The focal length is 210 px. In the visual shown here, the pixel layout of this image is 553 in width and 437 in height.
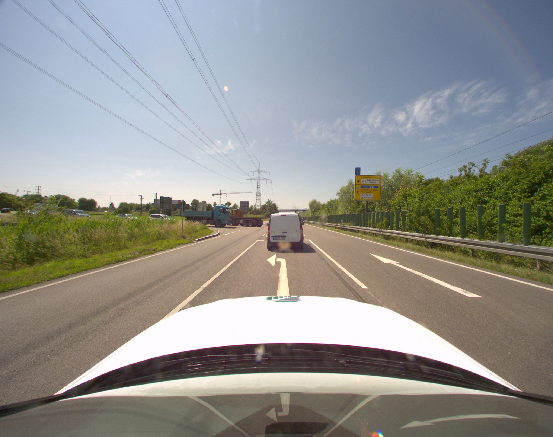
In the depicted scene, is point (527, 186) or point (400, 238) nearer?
point (527, 186)

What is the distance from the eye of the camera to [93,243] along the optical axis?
30.9ft

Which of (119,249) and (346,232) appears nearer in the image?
(119,249)

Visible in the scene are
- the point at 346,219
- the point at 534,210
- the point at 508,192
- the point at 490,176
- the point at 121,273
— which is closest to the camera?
the point at 121,273

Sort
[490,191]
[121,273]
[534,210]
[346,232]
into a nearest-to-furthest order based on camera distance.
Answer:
[121,273]
[534,210]
[490,191]
[346,232]

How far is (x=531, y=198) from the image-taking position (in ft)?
26.5

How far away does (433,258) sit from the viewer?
24.4 feet

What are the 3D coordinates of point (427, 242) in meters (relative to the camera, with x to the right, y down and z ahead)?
(7.21, 1.23, 10.14)

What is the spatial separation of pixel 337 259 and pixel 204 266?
458 cm

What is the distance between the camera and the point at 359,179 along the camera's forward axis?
2061cm

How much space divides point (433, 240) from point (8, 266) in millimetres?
15297

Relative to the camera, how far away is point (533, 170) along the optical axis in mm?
8272

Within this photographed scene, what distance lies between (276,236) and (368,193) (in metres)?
14.7

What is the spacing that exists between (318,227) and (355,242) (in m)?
18.7

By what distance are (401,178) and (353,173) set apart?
4.54 metres

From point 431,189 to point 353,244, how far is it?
808 centimetres

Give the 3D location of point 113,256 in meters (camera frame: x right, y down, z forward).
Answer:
(-6.62, 1.52, 8.21)

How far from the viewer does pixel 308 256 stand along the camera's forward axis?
8.21 meters

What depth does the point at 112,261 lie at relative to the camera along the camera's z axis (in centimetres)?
737

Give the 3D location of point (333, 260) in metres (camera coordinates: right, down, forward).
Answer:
(1.90, 1.51, 7.40)

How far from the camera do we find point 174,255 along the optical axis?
28.4 feet

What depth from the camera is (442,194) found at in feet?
43.6
